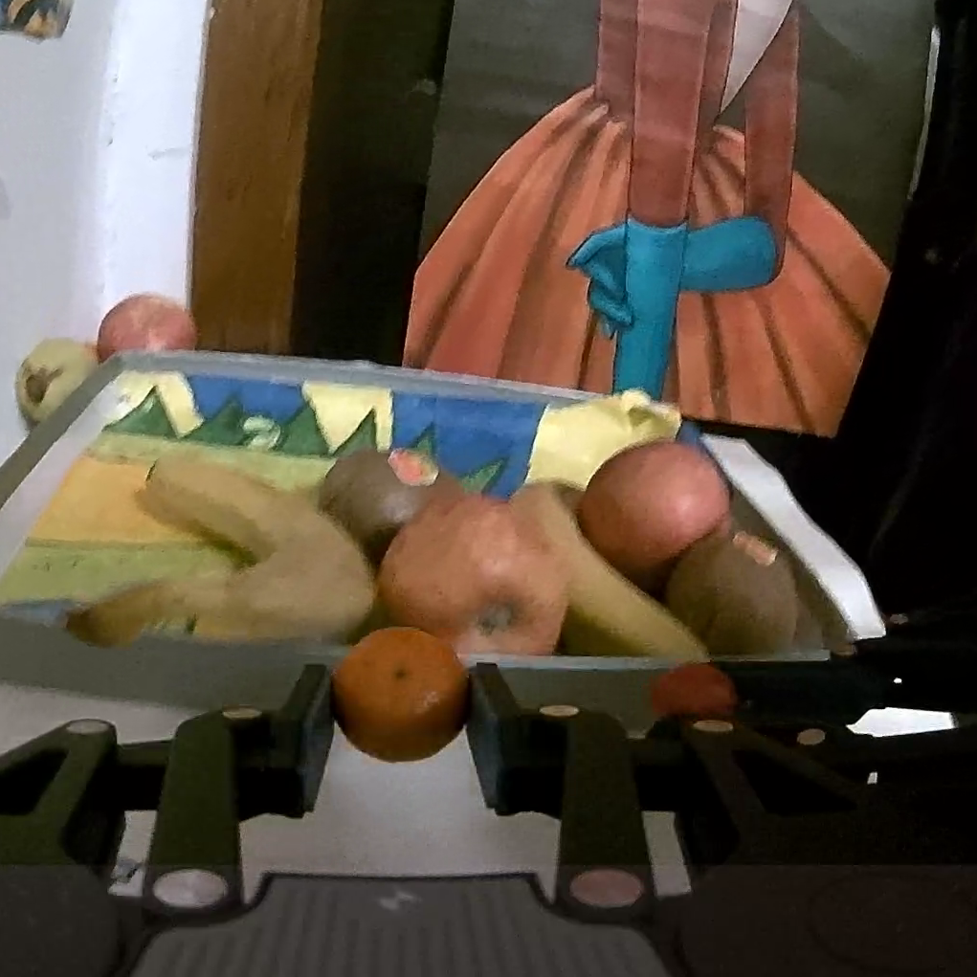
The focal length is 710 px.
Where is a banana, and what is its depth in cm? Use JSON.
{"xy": [612, 617], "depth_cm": 24.3}
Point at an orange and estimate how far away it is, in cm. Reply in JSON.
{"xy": [400, 691], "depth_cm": 14.2}
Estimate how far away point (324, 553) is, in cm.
23.3
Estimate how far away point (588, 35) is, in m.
0.564
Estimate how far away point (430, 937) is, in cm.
5.2
